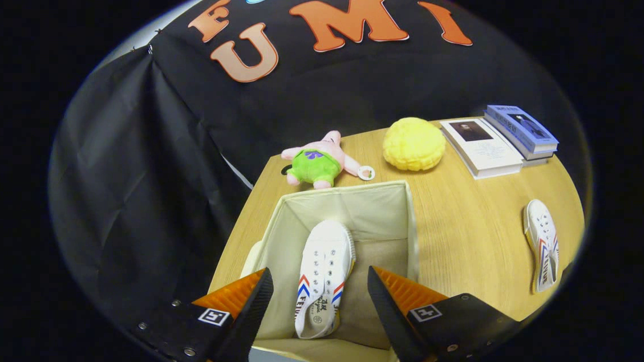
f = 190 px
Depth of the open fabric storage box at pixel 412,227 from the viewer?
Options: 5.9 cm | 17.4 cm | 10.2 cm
17.4 cm
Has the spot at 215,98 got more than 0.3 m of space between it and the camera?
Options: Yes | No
Yes
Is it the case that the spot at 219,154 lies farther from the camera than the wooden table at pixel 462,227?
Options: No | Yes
Yes
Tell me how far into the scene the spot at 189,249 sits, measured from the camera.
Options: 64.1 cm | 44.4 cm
64.1 cm
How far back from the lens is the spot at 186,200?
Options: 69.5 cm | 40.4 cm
69.5 cm
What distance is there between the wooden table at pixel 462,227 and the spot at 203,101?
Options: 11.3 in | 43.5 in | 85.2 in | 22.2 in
43.5 in
